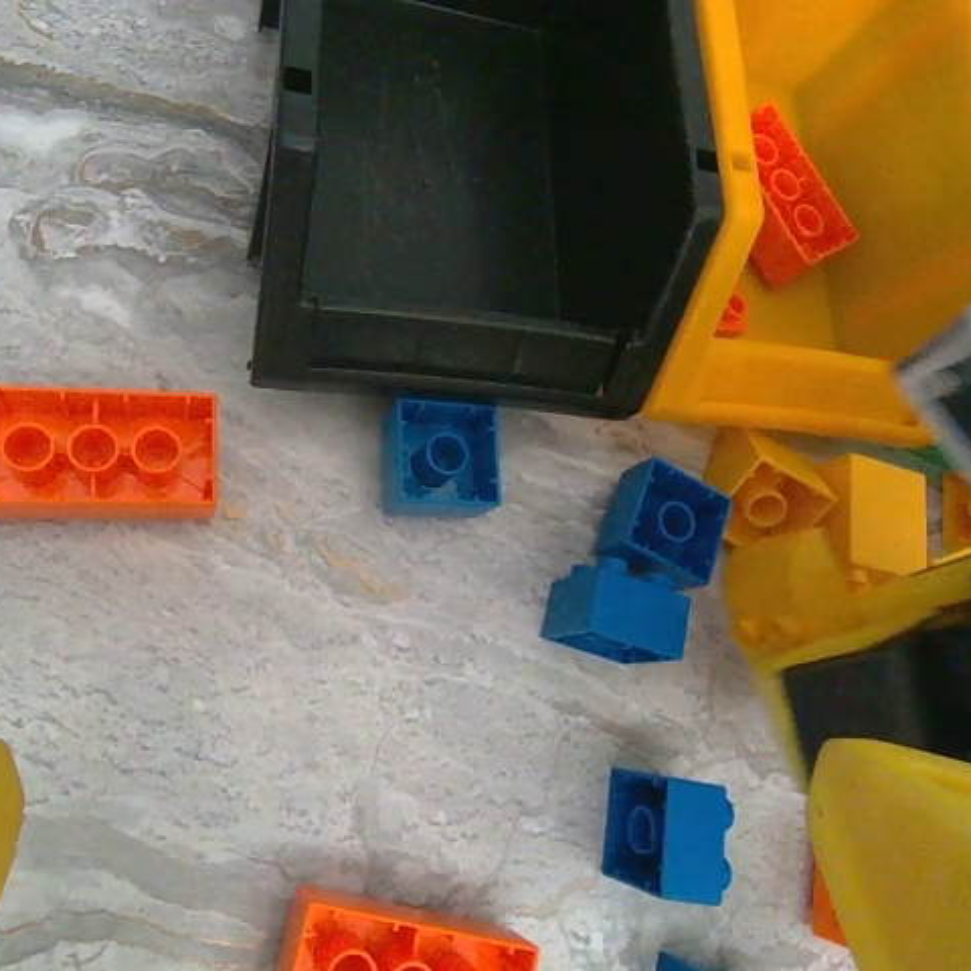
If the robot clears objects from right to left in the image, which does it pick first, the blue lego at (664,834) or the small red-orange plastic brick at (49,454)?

the blue lego

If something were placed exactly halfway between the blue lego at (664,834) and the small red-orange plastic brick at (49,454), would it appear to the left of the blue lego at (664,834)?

yes

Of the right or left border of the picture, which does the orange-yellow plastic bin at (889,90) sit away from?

left

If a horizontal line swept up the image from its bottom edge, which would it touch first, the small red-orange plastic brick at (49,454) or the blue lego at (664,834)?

the blue lego

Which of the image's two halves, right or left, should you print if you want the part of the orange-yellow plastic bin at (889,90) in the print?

right

